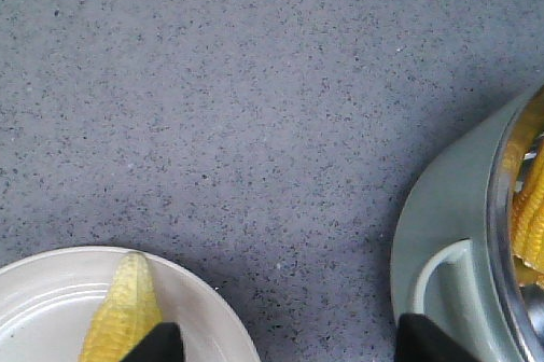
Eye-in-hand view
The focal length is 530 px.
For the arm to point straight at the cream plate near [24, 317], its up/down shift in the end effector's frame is 9.5 cm down.
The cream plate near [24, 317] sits 24.7 cm from the gripper's fingertips.
